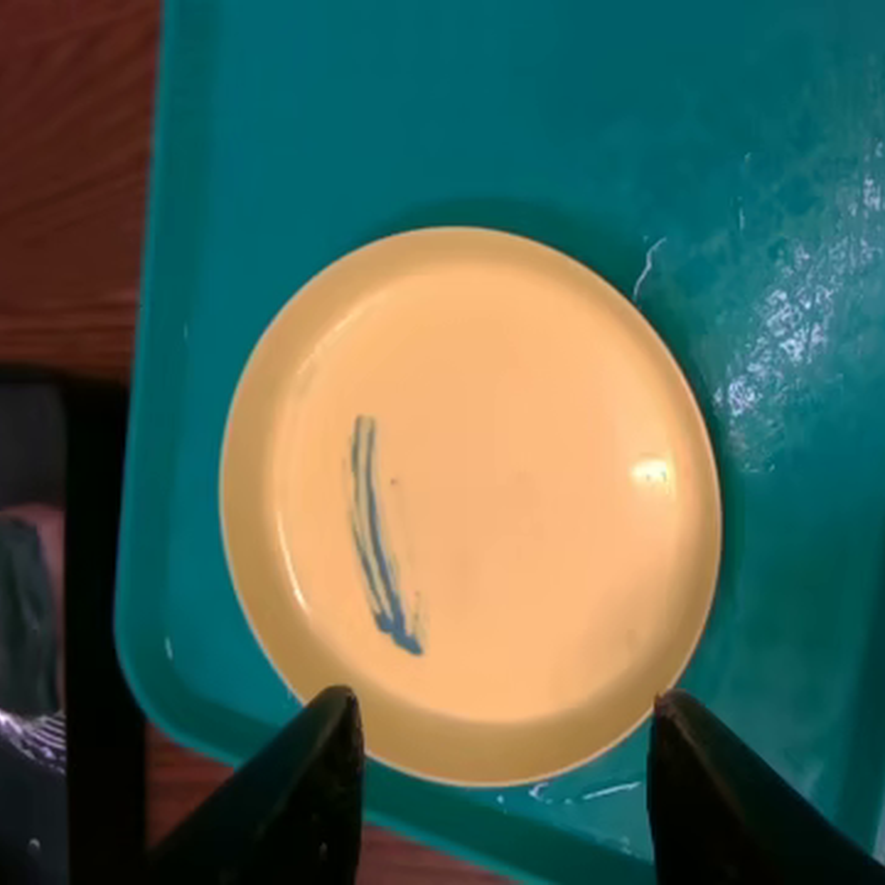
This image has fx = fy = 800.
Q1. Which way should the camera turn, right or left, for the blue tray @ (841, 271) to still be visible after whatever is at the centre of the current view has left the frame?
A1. right

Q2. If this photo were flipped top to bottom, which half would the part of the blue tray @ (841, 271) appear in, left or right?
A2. right

